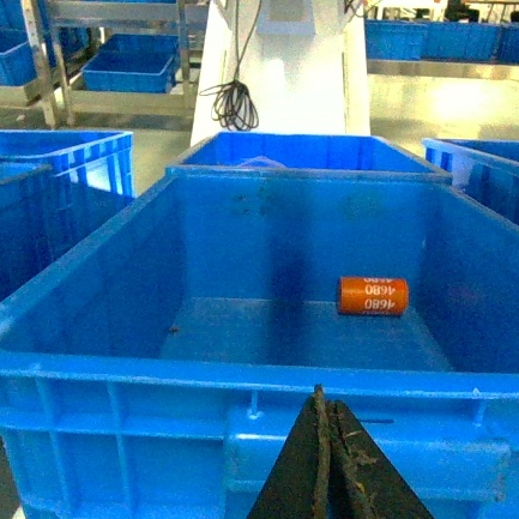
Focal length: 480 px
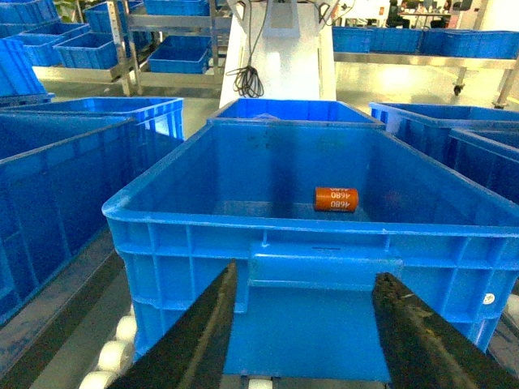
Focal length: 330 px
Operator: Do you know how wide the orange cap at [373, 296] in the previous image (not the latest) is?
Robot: I'd put it at 4.5 cm.
